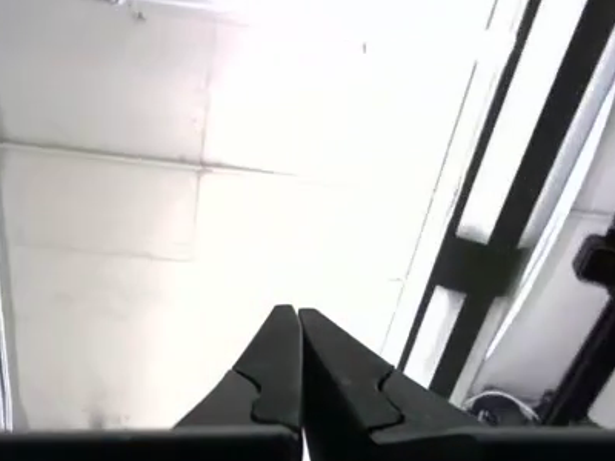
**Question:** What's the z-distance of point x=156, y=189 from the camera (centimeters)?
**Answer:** ~169.7 centimeters

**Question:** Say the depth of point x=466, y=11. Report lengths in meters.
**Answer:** ~1.559 meters

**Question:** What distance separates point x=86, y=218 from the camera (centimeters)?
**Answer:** ~171.5 centimeters

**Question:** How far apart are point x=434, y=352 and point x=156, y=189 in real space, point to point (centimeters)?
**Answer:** ~104.1 centimeters

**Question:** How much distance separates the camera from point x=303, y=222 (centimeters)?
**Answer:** ~180.9 centimeters

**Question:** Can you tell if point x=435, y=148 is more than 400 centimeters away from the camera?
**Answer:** No

